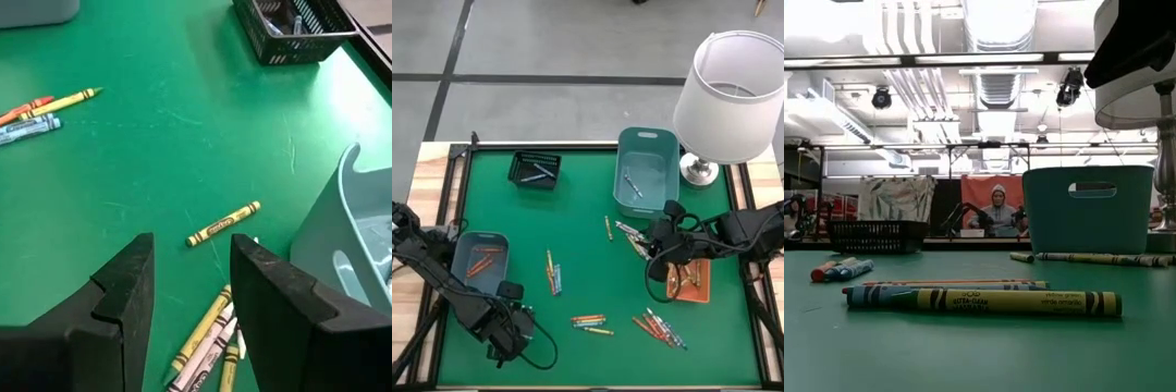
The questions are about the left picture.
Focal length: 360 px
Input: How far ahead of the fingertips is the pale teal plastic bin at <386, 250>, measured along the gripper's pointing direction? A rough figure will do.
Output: Still 19 cm.
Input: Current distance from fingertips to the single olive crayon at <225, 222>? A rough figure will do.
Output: roughly 21 cm
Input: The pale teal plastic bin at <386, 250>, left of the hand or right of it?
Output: The answer is right.
